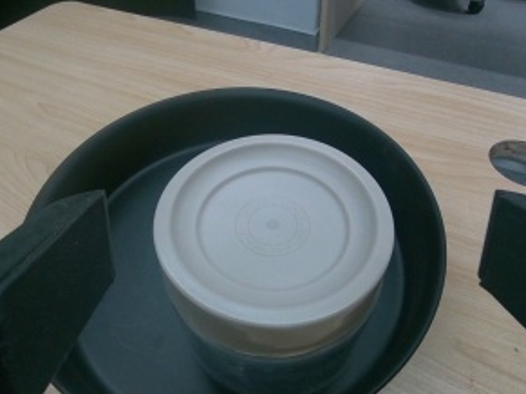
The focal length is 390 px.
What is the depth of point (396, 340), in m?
0.173
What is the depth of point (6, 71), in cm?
38.8
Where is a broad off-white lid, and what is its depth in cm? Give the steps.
Location: (273, 230)
Edges: (156, 244), (393, 244)
Span in pixels = 393 - 156 = 237 px
Real span ~ 7.3 cm
Depth = focal length * real span / span in pixels = 390 * 7.3 / 237 = 12.0 cm
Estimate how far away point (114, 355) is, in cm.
19.0
